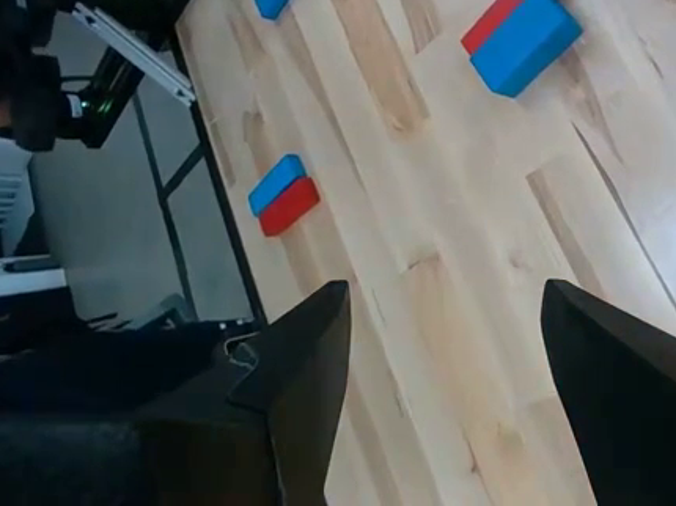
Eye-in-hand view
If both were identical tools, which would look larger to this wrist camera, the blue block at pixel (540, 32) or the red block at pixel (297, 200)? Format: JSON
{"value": "the blue block"}
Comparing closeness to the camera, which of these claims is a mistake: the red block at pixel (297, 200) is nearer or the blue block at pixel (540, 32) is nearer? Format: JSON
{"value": "the red block is nearer"}
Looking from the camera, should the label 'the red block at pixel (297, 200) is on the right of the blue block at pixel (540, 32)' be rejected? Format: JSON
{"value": "yes"}
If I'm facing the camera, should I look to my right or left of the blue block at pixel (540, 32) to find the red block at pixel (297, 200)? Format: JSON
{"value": "right"}
